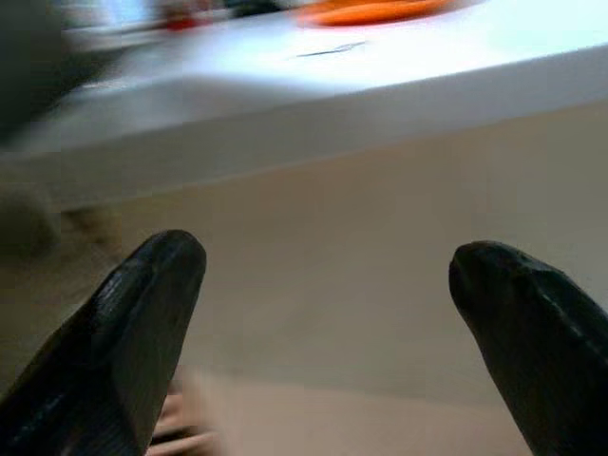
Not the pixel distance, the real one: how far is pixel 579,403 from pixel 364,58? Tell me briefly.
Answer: About 10.1 inches, straight-line.
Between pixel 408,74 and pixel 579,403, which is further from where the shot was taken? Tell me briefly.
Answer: Probably pixel 408,74.
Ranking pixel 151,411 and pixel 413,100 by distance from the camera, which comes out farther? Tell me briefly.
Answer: Pixel 413,100, by depth.
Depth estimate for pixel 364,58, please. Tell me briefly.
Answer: Roughly 10.8 inches from the viewpoint.
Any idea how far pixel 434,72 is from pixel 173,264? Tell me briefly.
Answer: Close to 7.5 inches.
